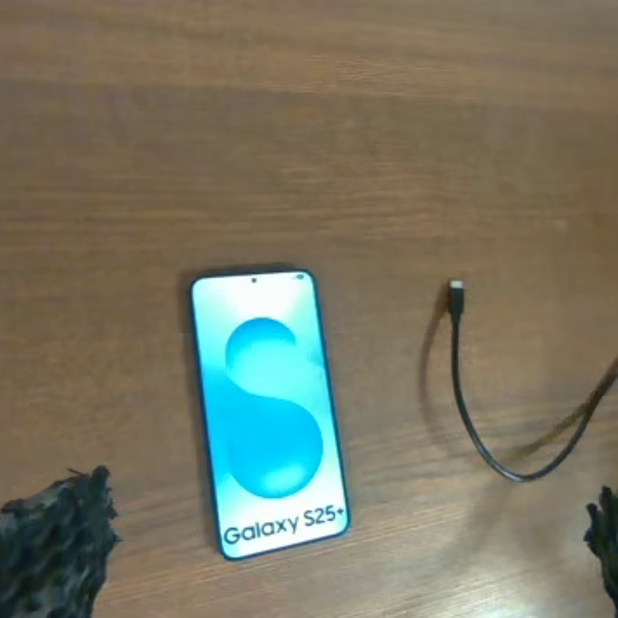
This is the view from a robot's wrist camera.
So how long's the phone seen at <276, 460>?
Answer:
Estimated 6 inches.
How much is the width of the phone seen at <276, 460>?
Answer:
3 inches or so.
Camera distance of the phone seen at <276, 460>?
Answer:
Roughly 13 inches.
